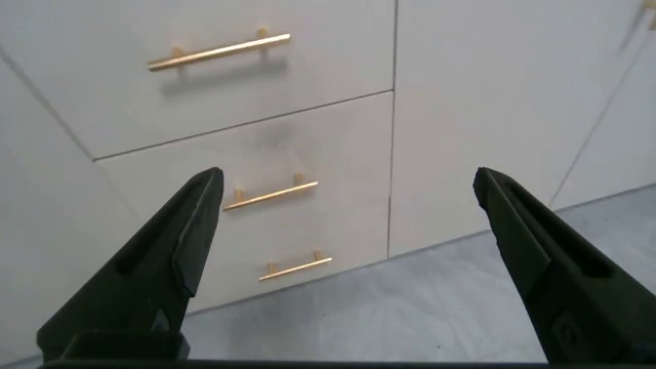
What's the distance from my viewpoint to the shorter bottom handle at (295, 269)? Answer in cm.
=> 74cm
Find the depth of the drawer fronts at (256, 144). Answer in cm.
=> 52cm
Which is farther away in this picture, the top handle at (218, 51) or the point at (516, 332)?
=> the point at (516, 332)
Let me know the depth of the point at (243, 327). Answer in cm.
=> 83cm
